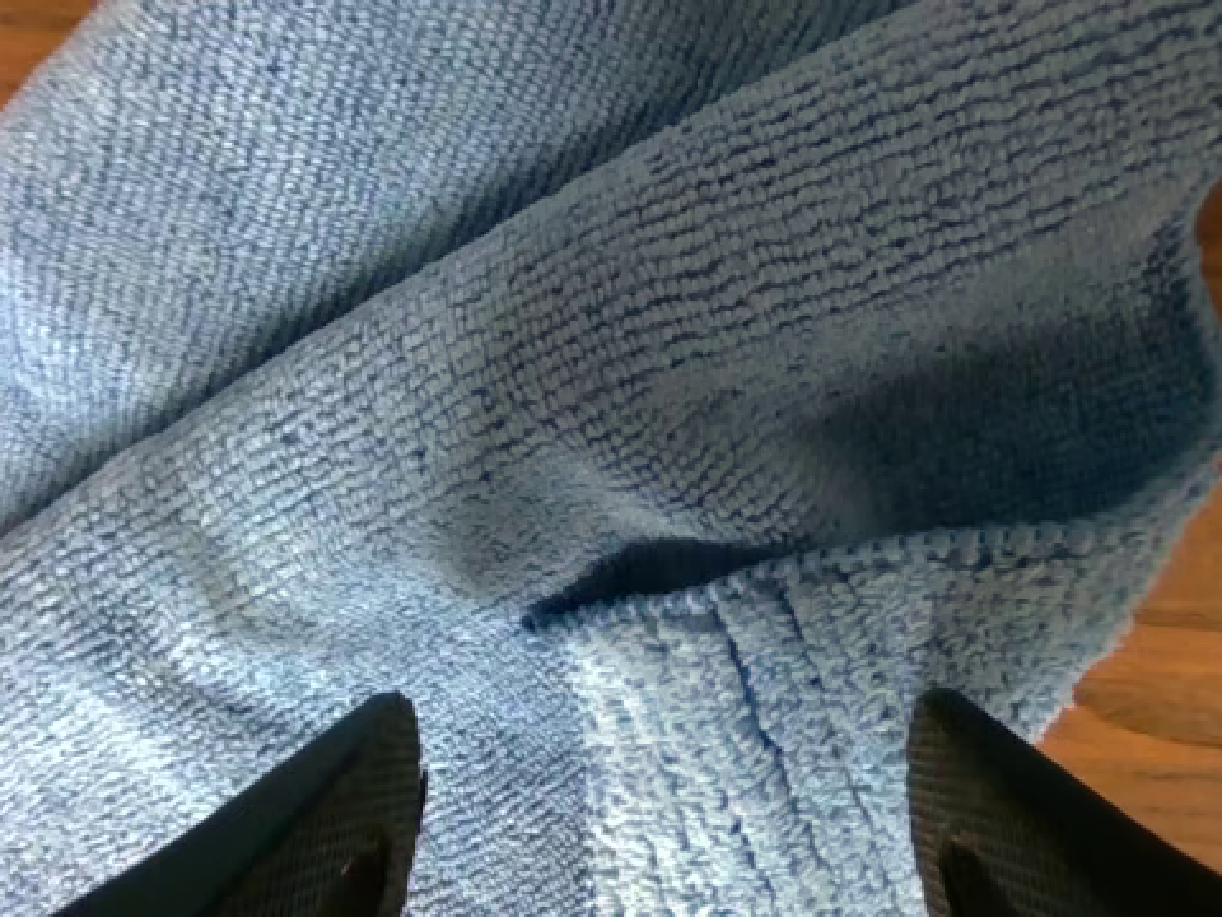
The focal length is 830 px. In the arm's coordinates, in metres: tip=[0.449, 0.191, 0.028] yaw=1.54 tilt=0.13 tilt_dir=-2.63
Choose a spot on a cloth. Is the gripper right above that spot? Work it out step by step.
Cloth: pixel (576, 368)
Spot straight below the gripper: (669, 595)
Gap right in the image ≈ -0.011 m
Gap up in the image ≈ 0.040 m
Image right, in the arm's axes = (cos(yaw), sin(yaw)) = (cos(1.54), sin(1.54)) = (0.031, 1.000)
Image up, in the arm's axes = (-sin(yaw), cos(yaw)) = (-1.000, 0.031)
Move = gap right · image right + gap up · image up = -0.011 · (0.031, 1.000) + 0.040 · (-1.000, 0.031) = (-0.040, -0.010) m
New position = tip + move = (0.449, 0.191) + (-0.040, -0.010) = (0.409, 0.181) m
Distance to move = √((-0.040)² + (-0.010)²) = 0.041 m
Lined up (within 0.02 m)? 0.041 ≥ 0.02, so no
